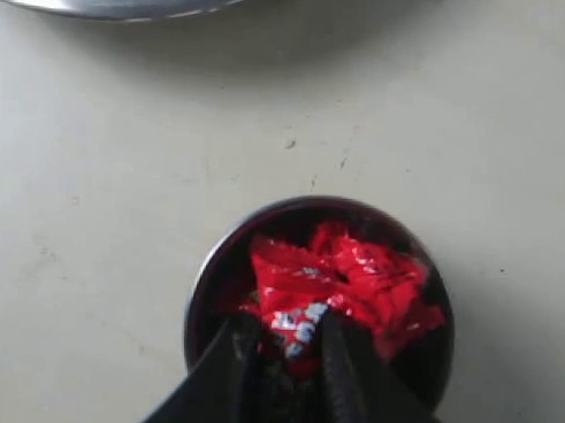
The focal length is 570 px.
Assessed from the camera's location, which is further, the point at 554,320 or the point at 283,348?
the point at 554,320

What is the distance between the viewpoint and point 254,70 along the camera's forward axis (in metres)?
0.225

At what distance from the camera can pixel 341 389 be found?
89mm

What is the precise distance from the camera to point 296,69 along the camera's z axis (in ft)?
0.735

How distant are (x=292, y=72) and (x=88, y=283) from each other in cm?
11.4

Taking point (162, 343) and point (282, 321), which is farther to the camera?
point (162, 343)

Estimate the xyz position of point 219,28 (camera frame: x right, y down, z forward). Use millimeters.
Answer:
(-25, -73, 227)

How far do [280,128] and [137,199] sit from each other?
0.062 metres

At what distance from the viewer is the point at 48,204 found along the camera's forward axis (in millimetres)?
225

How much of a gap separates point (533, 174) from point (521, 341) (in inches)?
2.50

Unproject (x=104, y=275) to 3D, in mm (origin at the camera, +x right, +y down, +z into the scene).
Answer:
(-69, 25, 222)

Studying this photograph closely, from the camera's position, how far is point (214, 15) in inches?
8.96

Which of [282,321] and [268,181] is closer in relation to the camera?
[282,321]

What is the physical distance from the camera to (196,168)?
22.3 cm

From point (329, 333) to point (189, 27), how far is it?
6.38 inches

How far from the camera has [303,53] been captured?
0.736 feet

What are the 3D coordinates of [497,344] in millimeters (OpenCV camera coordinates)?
(80, 50, 212)

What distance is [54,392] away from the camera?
22.0 centimetres

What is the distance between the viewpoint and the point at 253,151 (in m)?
0.223

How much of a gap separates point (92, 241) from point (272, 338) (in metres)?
0.134

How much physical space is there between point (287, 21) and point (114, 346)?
0.471 feet
